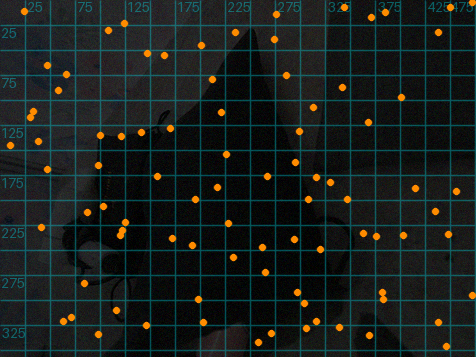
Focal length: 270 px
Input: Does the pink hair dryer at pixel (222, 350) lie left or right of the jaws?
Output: Left.
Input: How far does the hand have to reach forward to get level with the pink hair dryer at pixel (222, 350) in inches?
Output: About 2.2 inches.
